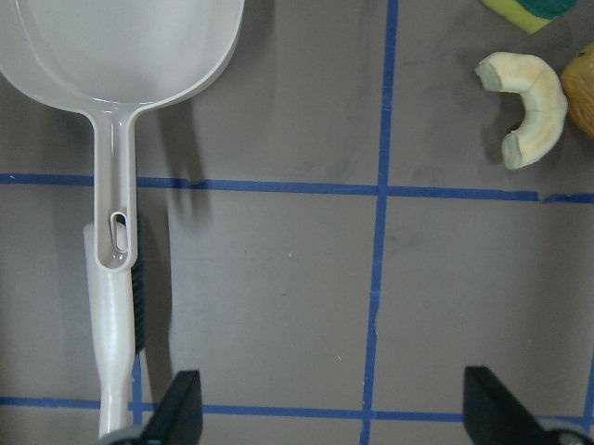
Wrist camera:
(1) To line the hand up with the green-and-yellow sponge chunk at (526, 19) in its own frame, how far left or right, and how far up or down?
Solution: Shift 189 millimeters to the right and 216 millimeters up.
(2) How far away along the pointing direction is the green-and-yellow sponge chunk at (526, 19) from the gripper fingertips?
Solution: The green-and-yellow sponge chunk at (526, 19): 248 millimeters.
